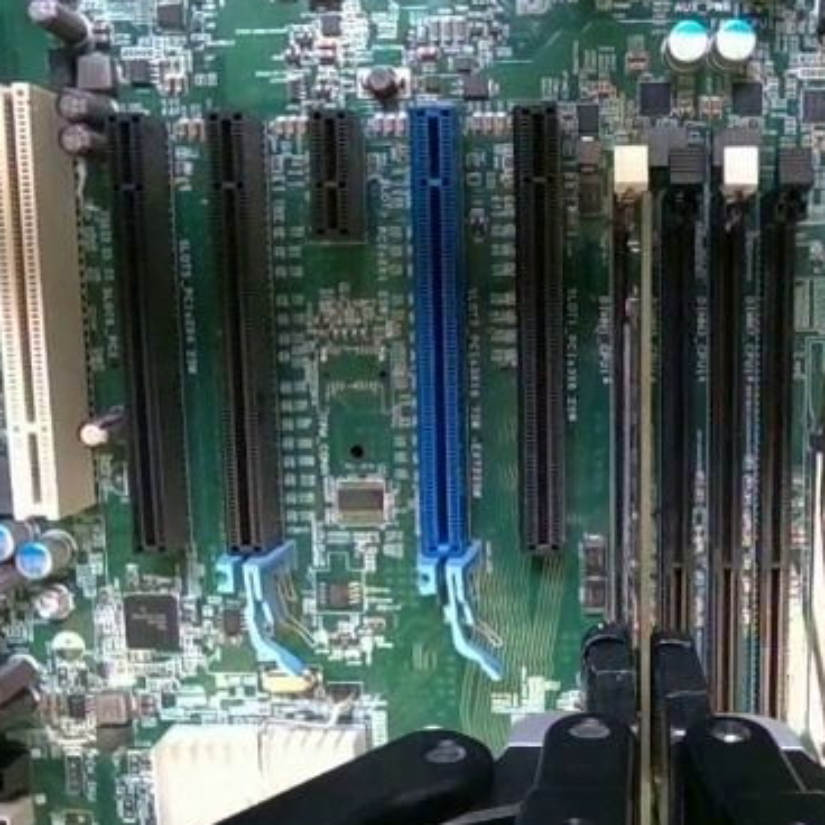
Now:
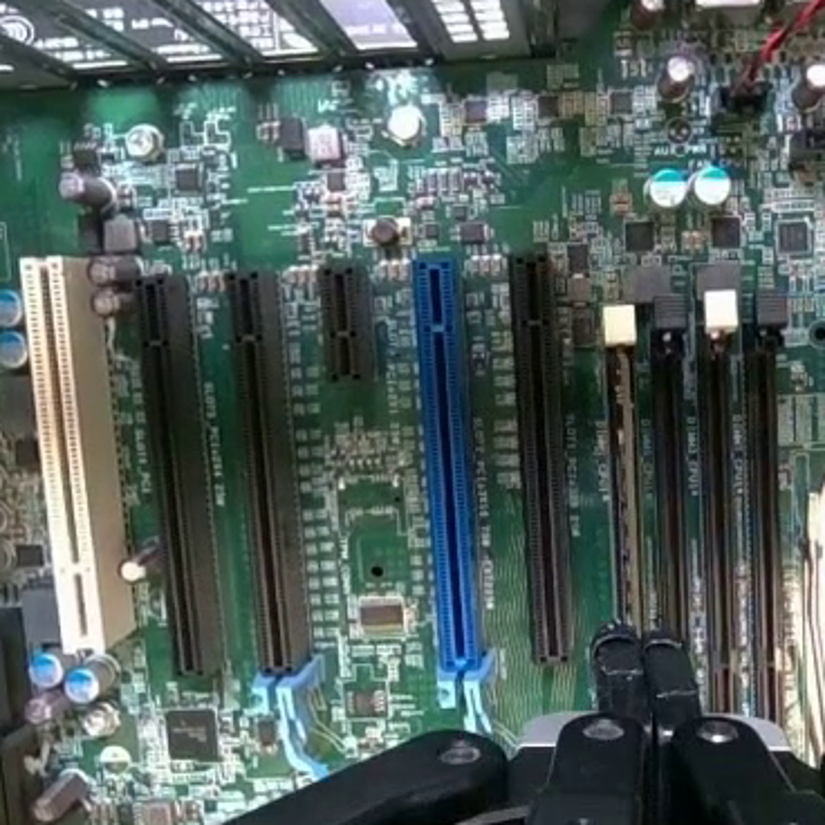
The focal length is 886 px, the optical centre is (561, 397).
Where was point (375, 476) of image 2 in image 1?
[360, 348]
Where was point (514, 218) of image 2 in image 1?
[521, 74]
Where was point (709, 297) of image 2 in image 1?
[729, 154]
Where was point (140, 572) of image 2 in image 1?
[101, 437]
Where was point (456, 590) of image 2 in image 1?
[441, 471]
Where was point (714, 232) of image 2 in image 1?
[734, 96]
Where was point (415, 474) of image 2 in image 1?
[403, 346]
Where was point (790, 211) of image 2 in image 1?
[816, 78]
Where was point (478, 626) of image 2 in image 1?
[464, 512]
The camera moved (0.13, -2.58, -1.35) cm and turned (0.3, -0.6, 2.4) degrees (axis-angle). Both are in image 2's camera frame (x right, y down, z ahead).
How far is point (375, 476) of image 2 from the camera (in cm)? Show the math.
Match in image 1: (360, 348)
Lens distortion: small
With the camera's turn undone = (360, 348) rotated by (-0.3, 0.6, -2.4) degrees = (368, 361)
Shift in y = 361 - 476 = -115 px
Pixels from centre = 361 - 397 = -36 px
Depth = (focal length · move down - pixels from centre · move ahead) / shift = (886 · (-2.58) - (-36) · (-1.35)) / (-115) = (-2285.88 - 48.6) / (-115) = -2334.48 / (-115) = 20.3 cm
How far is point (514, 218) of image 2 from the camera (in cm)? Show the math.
Match in image 1: (521, 74)
Lens distortion: small
With the camera's turn undone = (521, 74) rotated by (-0.3, 0.6, -2.4) degrees = (517, 81)
Shift in y = 81 - 218 = -137 px
Pixels from centre = 81 - 397 = -316 px
Depth = (focal length · move down - pixels from centre · move ahead) / shift = (886 · (-2.58) - (-316) · (-1.35)) / (-137) = (-2285.88 - 426.6) / (-137) = -2712.48 / (-137) = 19.8 cm
